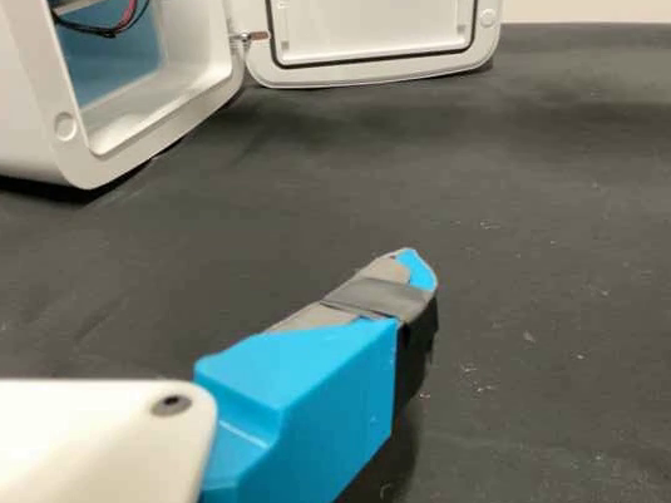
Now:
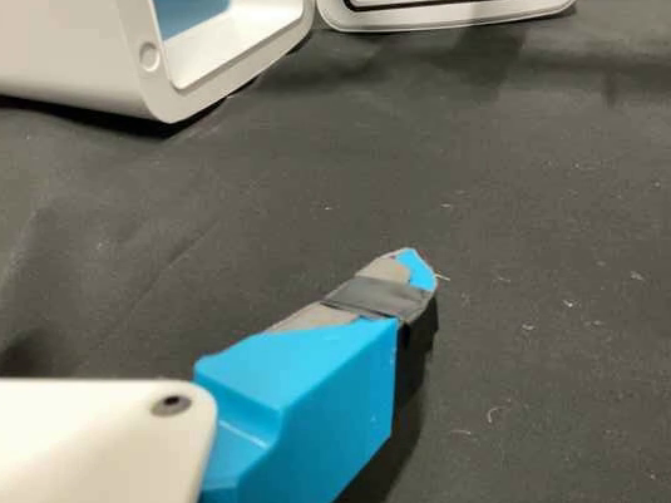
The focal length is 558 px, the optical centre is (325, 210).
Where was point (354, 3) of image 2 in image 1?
[282, 61]
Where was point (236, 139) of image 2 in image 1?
[159, 203]
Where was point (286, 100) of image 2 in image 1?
[213, 160]
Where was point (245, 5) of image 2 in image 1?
[173, 65]
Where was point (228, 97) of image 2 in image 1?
[153, 158]
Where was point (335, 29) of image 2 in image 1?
[265, 86]
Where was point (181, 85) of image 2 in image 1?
[101, 152]
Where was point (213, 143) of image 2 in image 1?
[135, 208]
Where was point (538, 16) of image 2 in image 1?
[458, 72]
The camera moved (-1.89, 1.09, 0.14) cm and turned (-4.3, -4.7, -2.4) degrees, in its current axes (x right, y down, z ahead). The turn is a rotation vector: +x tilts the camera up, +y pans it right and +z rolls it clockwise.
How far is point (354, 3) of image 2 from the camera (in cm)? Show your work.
In image 1: (282, 61)
Lens distortion: small
Without the rotation = (282, 61) rotated by (4.3, 4.7, 2.4) degrees = (335, 15)
Shift in x = 335 - 354 = -19 px
Pixels from centre = 335 - 325 = 10 px
Depth = (focal length · move right - pixels from centre · move ahead) / shift = (558 · (-1.89) - 10 · 0.14) / (-19) = (-1054.62 - 1.4) / (-19) = -1056.02 / (-19) = 55.6 cm
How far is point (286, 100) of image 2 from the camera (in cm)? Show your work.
In image 1: (213, 160)
Lens distortion: small
Without the rotation = (213, 160) rotated by (4.3, 4.7, 2.4) degrees = (262, 115)
Shift in x = 262 - 286 = -24 px
Pixels from centre = 262 - 325 = -63 px
Depth = (focal length · move right - pixels from centre · move ahead) / shift = (558 · (-1.89) - (-63) · 0.14) / (-24) = (-1054.62 - (-8.82)) / (-24) = -1045.8 / (-24) = 43.6 cm
